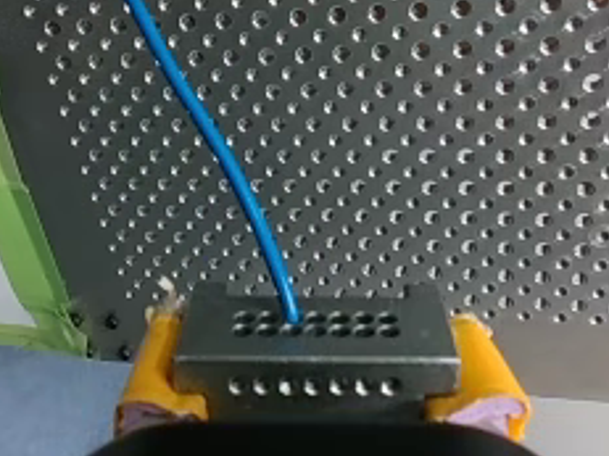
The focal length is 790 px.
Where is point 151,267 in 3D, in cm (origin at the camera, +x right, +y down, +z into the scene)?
(-10.1, 2.6, 52.5)

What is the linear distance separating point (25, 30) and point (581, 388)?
0.393 meters

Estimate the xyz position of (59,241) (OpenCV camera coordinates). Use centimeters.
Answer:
(-16.4, 0.9, 53.2)

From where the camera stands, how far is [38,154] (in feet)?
1.610

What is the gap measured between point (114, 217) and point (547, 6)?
0.288m

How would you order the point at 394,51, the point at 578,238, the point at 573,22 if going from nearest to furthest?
the point at 573,22 → the point at 394,51 → the point at 578,238

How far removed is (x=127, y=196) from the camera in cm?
49.7

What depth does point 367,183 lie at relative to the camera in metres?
0.444

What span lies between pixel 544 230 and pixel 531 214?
1.3 cm

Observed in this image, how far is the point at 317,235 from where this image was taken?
47.5cm

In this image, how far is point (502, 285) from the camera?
0.464 metres

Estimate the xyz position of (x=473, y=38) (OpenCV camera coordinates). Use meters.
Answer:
(0.081, -0.091, 0.380)

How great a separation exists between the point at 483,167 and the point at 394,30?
8.9cm

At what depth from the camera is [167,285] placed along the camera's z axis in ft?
1.747

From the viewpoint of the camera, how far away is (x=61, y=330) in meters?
0.589

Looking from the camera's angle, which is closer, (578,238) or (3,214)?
(578,238)

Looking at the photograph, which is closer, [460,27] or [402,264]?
[460,27]

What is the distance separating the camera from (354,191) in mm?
450

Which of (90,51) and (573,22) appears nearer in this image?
(573,22)

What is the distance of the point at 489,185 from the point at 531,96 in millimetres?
56

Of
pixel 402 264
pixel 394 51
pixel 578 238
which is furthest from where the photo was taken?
pixel 402 264

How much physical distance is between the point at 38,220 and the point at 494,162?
29.8cm

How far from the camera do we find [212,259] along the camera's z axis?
1.664ft
